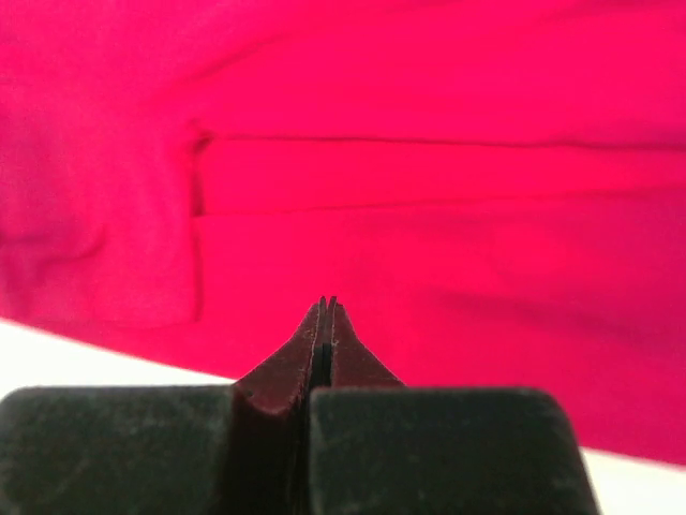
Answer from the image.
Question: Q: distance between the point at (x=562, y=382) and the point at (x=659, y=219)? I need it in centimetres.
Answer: 8.5 centimeters

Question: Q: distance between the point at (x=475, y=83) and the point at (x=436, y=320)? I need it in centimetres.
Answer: 11.6 centimeters

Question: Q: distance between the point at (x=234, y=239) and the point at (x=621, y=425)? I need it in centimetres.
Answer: 22.2 centimeters

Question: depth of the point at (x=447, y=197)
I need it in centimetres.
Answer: 20.6 centimeters

